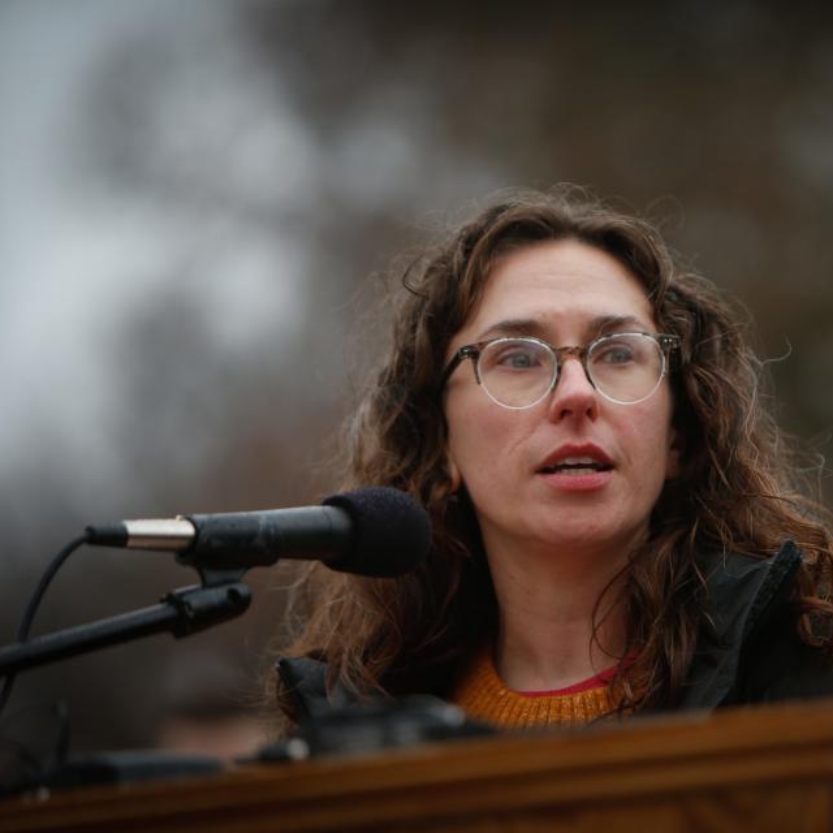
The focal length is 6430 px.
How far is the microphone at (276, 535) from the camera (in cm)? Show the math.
Opposite edges: (83, 533), (432, 531)
Actual span parallel to the image plane ≈ 19.5 cm
Apparent span = √((432 - 83)² + (533 - 531)²) = 349 px
Depth = focal length · actual span / apparent span = 6430 · 19.5 / 349 = 359.3 cm
